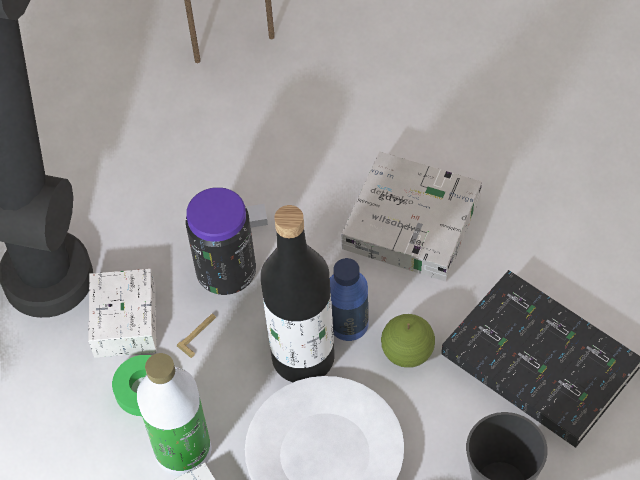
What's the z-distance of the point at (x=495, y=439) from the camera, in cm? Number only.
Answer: 162
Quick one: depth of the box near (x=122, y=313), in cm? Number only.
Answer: 174
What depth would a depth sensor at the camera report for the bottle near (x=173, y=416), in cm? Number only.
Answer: 155
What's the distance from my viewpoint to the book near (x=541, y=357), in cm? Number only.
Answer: 171
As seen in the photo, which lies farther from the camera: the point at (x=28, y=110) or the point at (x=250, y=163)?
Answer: point at (x=250, y=163)
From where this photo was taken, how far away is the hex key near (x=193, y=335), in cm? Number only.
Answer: 176
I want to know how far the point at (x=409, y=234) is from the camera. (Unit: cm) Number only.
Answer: 180
